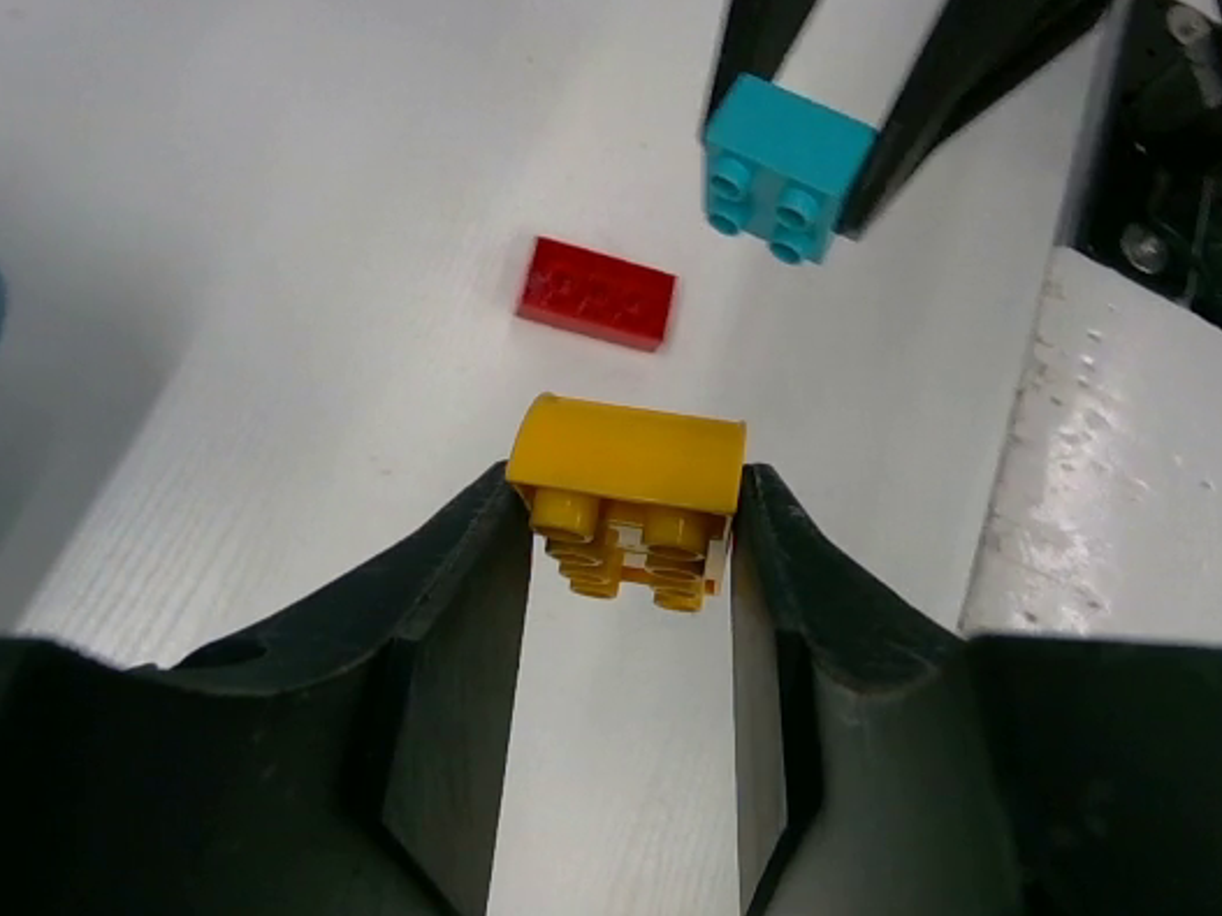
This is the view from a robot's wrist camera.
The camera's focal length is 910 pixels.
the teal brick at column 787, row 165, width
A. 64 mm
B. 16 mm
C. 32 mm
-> C. 32 mm
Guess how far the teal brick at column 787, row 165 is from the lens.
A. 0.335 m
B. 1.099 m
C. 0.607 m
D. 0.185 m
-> D. 0.185 m
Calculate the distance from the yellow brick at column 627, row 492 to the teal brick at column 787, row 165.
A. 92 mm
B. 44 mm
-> A. 92 mm
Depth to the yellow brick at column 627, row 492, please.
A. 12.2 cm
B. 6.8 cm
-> A. 12.2 cm
